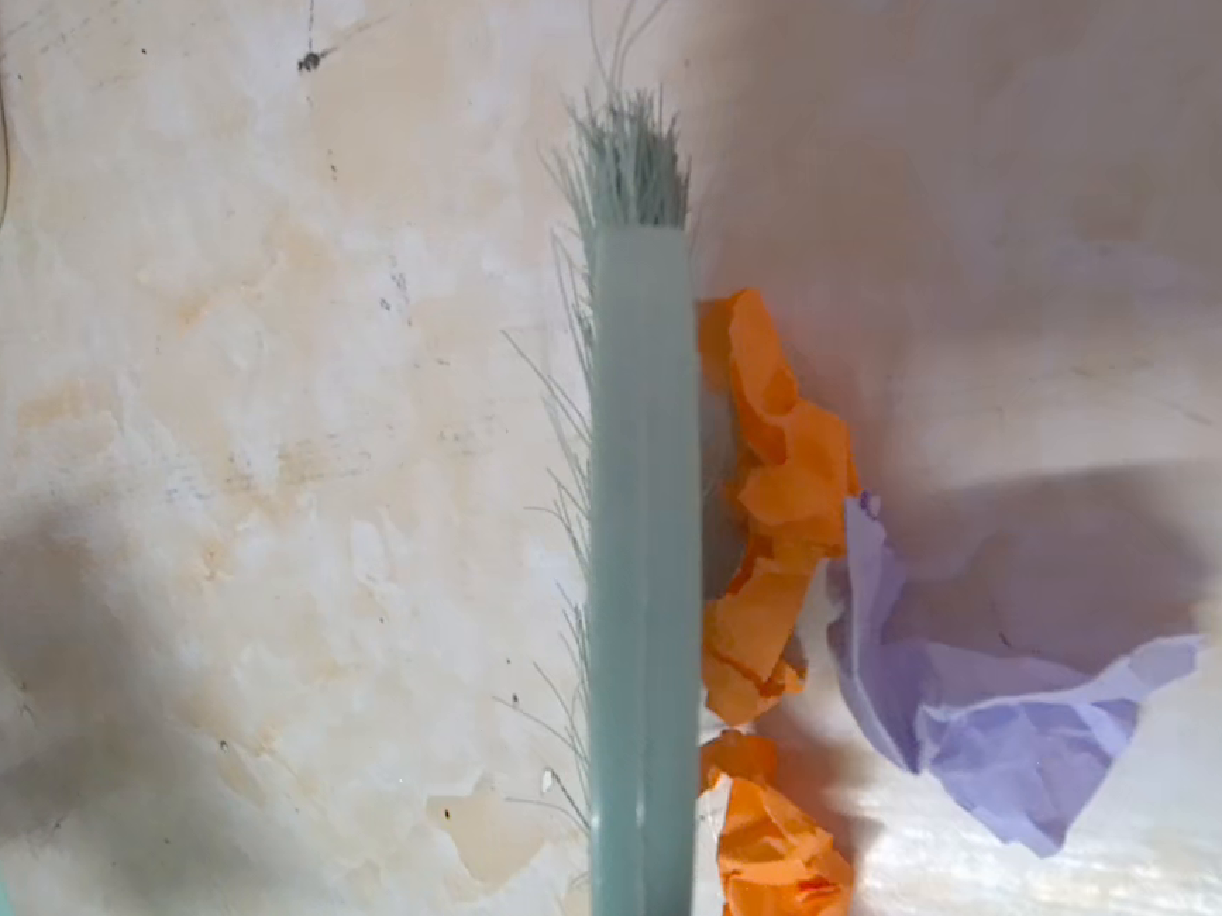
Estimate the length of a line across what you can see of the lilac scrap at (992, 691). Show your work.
True size ~ 5.3 cm
Edge pixels: (834, 624), (1124, 748)
Size in the image = sqrt((1124 - 834)**2 + (748 - 624)**2) = 315 px
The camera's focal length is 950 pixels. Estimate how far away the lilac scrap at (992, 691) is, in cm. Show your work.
Depth = focal length * true size / size in the image = 950 * 5.3 / 315 = 16.0 cm
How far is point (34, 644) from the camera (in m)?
0.39
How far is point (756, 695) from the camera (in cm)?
18.3
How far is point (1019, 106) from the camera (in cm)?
15.3
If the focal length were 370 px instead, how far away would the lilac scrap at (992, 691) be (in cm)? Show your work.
Depth = focal length * true size / size in the image = 370 * 5.3 / 315 = 6.2 cm
